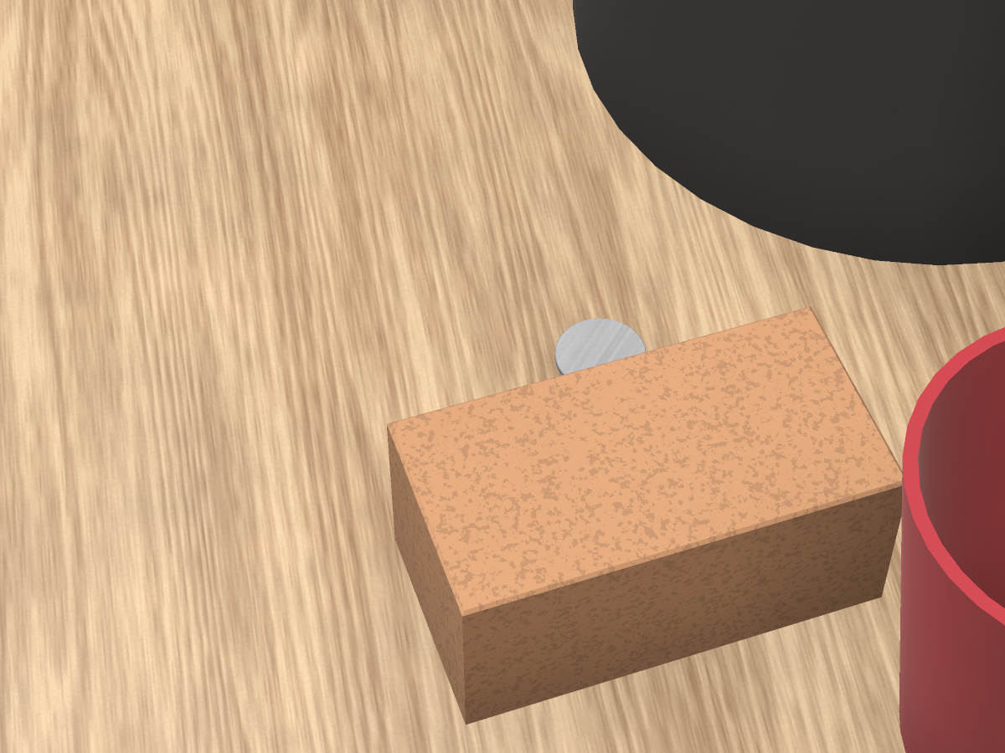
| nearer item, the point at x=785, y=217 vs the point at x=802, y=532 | The point at x=802, y=532 |
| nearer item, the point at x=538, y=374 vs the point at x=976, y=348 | The point at x=976, y=348 |
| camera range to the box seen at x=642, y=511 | 49.3 cm |
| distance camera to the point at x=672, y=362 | 51.9 cm |
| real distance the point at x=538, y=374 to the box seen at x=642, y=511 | 9.2 cm |
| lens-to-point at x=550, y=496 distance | 49.6 cm |
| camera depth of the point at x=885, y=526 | 51.0 cm |
